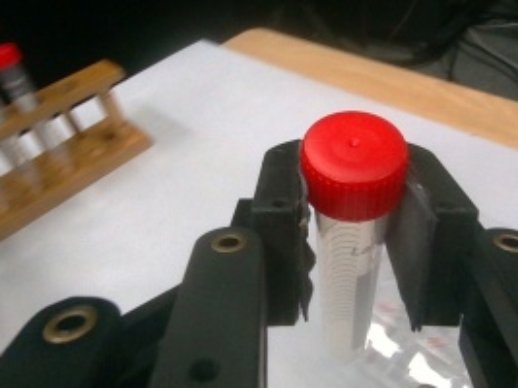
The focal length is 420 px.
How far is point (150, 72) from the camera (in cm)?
54.3
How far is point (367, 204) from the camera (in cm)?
7.1
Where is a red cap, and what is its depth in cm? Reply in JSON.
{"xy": [354, 146], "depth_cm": 7.2}
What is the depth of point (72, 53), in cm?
106.9
